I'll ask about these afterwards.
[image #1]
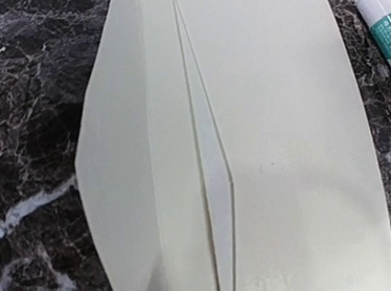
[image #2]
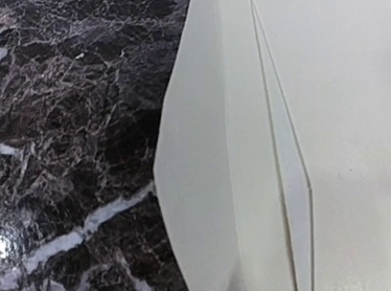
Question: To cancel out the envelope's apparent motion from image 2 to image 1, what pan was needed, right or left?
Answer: left

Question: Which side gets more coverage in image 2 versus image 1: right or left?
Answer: left

